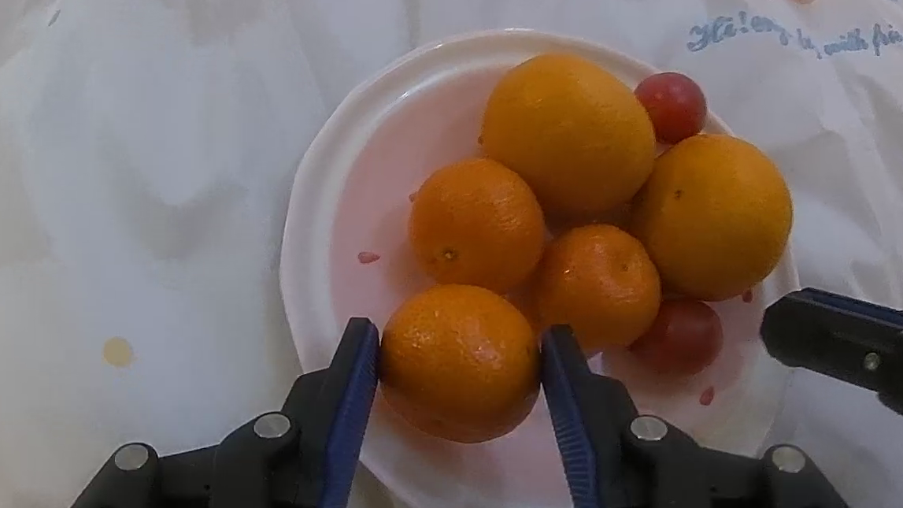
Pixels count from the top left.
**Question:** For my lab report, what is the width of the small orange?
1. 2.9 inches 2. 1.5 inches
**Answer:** 2. 1.5 inches

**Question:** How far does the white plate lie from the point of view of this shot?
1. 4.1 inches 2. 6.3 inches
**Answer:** 2. 6.3 inches

